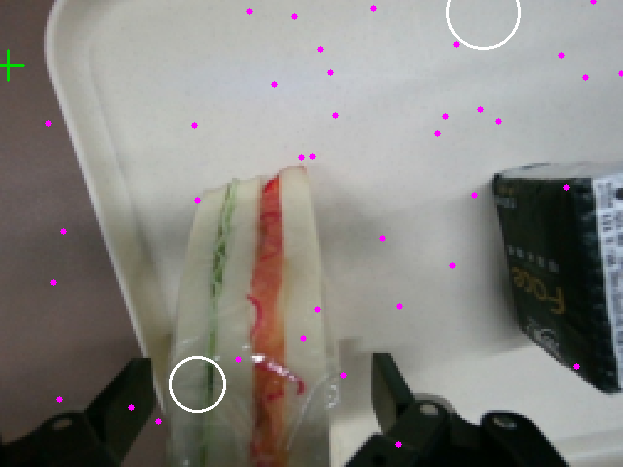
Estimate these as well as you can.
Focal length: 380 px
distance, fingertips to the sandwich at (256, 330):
2.4 in
